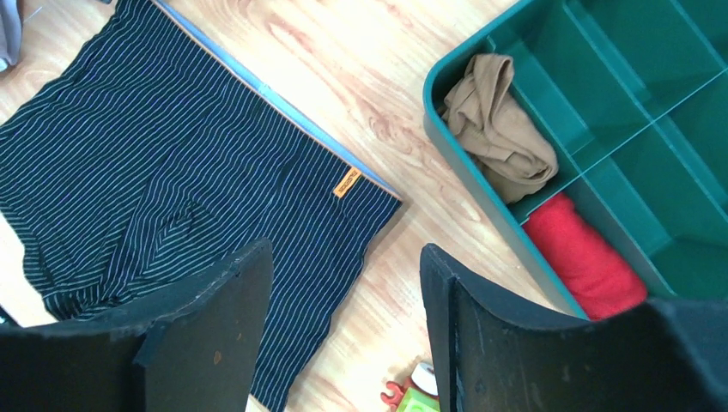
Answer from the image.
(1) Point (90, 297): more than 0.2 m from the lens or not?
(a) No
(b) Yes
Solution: b
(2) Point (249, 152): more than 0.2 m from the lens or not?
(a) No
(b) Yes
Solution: b
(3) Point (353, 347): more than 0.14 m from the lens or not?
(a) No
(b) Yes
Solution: b
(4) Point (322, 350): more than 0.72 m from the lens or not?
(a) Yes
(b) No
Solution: b
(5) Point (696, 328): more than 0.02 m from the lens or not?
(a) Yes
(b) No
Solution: a
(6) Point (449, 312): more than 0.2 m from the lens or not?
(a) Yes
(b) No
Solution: b
